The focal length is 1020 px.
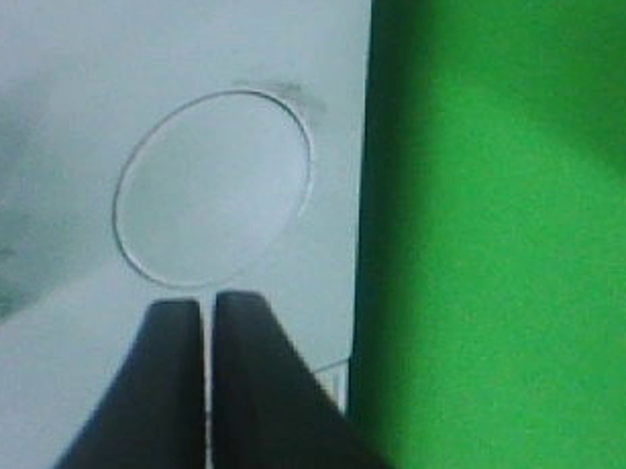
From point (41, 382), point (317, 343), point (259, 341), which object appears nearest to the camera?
point (259, 341)

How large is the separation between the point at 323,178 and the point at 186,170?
1.02 inches

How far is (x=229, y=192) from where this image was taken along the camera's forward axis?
159mm

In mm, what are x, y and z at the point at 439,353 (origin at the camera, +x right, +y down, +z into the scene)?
(22, 21, 191)

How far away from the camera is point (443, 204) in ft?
0.579

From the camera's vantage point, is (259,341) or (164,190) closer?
(259,341)

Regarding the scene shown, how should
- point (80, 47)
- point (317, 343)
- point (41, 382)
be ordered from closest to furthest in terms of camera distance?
point (80, 47) → point (41, 382) → point (317, 343)

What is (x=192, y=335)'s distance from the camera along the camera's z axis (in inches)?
4.20

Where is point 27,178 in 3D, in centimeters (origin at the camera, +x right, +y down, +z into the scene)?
(-4.0, -0.8, 13.9)

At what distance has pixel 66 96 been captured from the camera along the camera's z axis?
13.7 centimetres

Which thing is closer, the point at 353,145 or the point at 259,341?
the point at 259,341

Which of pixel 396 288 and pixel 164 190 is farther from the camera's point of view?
pixel 396 288

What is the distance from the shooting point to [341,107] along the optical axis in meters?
0.163

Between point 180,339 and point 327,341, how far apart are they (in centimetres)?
8.7

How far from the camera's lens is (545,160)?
0.504 feet

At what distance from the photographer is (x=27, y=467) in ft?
0.550

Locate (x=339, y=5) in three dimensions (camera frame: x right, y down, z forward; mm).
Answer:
(4, -35, 154)

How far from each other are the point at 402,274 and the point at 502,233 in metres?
0.032

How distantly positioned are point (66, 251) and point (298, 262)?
0.043 metres

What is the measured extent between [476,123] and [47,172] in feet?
0.222

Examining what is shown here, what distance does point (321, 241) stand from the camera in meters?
0.176

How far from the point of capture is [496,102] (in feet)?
0.524

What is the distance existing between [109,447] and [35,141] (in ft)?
0.210
